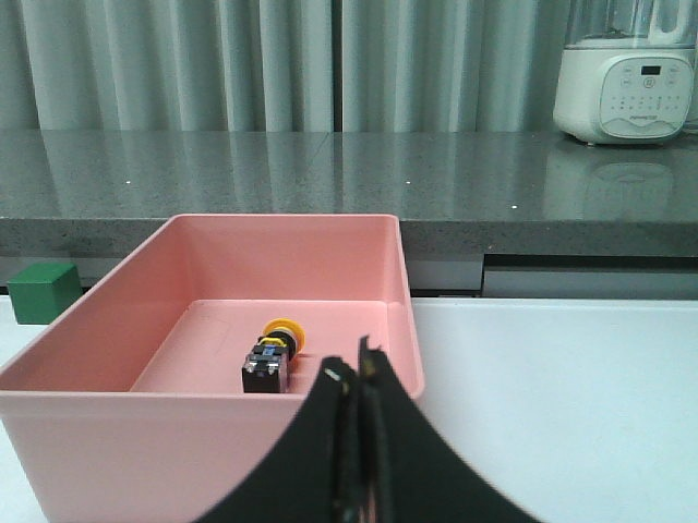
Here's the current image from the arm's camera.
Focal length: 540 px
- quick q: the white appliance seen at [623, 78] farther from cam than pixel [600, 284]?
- Yes.
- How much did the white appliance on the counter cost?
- I can't tell its price from a photo.
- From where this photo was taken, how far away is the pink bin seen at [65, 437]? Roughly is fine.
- 294mm.
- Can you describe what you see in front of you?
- A pink bin holding a small black and yellow object sits on a white table beside a green block, with a dark stone counter, a white appliance and a pale curtain behind, and my dark gripper in the foreground.
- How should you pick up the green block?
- Grip it gently by two opposite sides.
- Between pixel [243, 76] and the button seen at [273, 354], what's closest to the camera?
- The button seen at [273, 354].
